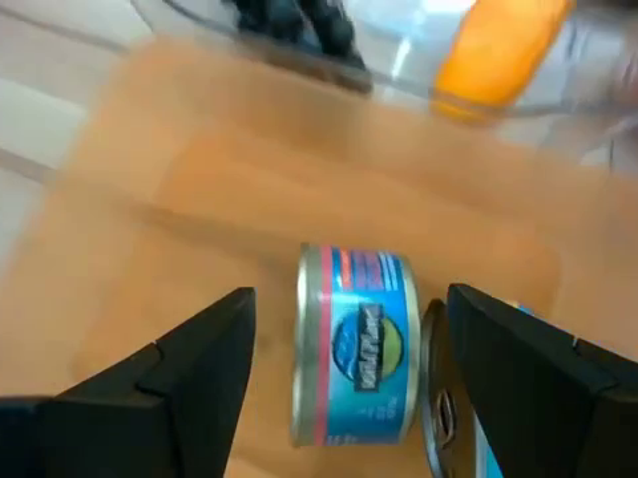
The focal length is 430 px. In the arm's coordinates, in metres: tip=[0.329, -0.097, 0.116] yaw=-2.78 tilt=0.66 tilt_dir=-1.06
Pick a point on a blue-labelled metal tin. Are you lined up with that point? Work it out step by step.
Blue-labelled metal tin: pixel (351, 361)
Spot straight below the gripper: (363, 323)
Offset right in the image: about -0.004 m
Offset up in the image: about -0.013 m
Image right, in the arm's axes = (cos(yaw), sin(yaw)) = (cos(-2.78), sin(-2.78)) = (-0.935, -0.354)
Image up, in the arm's axes = (-sin(yaw), cos(yaw)) = (0.354, -0.935)
Move = offset right * image right + offset up * image up = -0.004 * (-0.935, -0.354) + (-0.013) * (0.354, -0.935) = (-0.001, 0.014) m
New position = tip + move = (0.329, -0.097) + (-0.001, 0.014) = (0.328, -0.083) m
Length of the move = sqrt((-0.001)^2 + 0.014^2) = 0.014 m
Lined up (within 0.02 m)? 0.014 < 0.02, so yes
